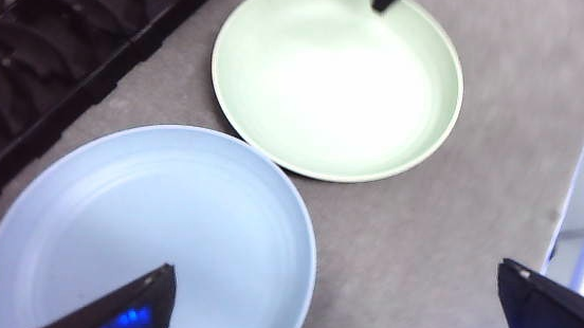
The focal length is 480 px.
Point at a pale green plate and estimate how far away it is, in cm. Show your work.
Pixel: (345, 90)
Edges: (222, 29), (451, 128)
Apparent size = √((451 - 222)² + (128 - 29)²) = 249 px
Physical size ≈ 20.5 cm
Distance = focal length × physical size / apparent size = 480 × 20.5 / 249 = 39.5 cm
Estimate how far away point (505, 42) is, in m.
0.451
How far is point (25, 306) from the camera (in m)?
0.306
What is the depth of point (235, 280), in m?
0.324
